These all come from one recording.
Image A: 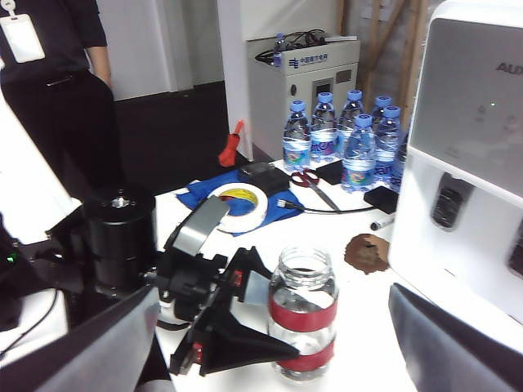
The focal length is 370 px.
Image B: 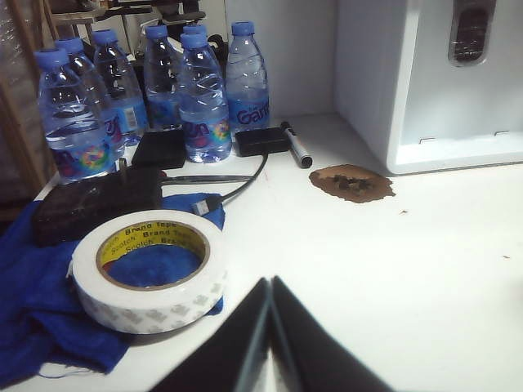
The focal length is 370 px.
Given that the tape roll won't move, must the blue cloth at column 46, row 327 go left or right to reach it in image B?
Right.

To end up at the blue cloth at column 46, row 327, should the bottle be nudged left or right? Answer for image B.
Left.

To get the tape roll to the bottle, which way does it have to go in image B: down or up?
Up.

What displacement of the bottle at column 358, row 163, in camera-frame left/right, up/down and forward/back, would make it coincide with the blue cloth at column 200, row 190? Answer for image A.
0.341 meters to the left, 0.056 meters down, 0.040 meters forward.

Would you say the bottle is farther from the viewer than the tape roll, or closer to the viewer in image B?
Farther.

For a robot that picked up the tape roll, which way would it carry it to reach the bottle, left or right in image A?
Right.

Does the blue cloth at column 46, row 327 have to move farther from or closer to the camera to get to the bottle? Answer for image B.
Farther.

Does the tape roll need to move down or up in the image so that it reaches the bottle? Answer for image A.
Up.

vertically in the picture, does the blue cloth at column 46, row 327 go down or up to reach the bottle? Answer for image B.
Up.

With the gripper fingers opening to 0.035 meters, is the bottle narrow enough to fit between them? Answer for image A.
No.

